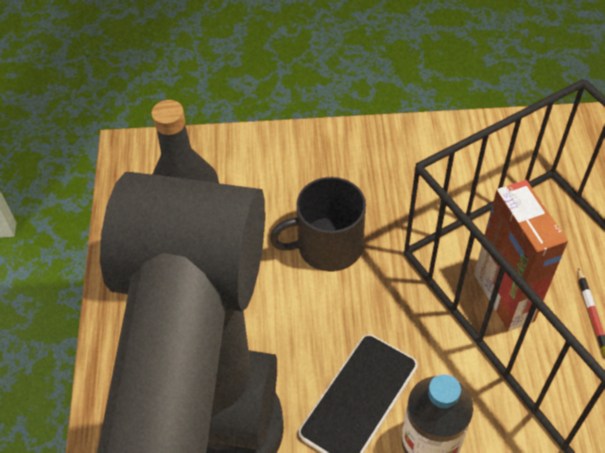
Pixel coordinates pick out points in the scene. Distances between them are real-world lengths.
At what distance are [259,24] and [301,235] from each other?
5.444ft

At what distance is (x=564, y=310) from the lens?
103.8cm

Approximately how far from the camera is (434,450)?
0.884m

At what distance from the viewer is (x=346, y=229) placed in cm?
100.9

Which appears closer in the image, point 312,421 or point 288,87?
point 312,421

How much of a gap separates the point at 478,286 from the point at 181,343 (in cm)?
55.3

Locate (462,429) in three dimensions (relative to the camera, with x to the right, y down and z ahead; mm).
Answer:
(159, 202, 855)

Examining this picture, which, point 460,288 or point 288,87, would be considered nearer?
point 460,288

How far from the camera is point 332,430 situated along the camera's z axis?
3.116 ft

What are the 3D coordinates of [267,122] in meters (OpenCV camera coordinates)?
(-0.050, -0.148, 1.223)

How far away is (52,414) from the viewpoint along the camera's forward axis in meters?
1.884

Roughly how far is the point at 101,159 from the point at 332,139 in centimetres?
32.1

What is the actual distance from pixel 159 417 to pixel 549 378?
0.475 m

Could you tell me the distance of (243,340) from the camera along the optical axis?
77.6cm

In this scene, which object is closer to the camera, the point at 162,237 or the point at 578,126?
the point at 162,237

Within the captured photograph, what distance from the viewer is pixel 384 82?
243.4 cm

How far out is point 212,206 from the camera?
633 millimetres
